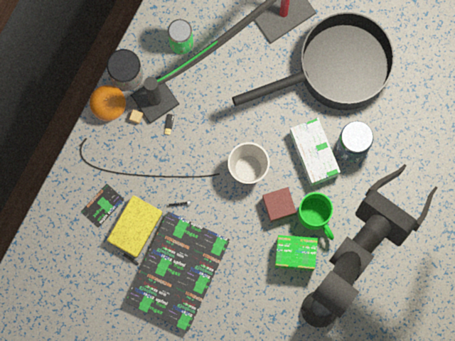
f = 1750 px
The scene depth at the book at pixel (178, 271) is 3.8 m.
The scene depth at the mug at pixel (316, 212) is 3.8 m.
The box at pixel (296, 253) and the book at pixel (178, 271) are 0.3 m apart.
The box at pixel (296, 253) appears at a camera distance of 3.8 m.
The estimated distance from the block at pixel (136, 116) to the mug at pixel (316, 212) is 0.4 m.
The camera sees the block at pixel (136, 116) at a depth of 3.8 m.
From where the picture was taken, pixel (409, 98) is about 3.9 m away.
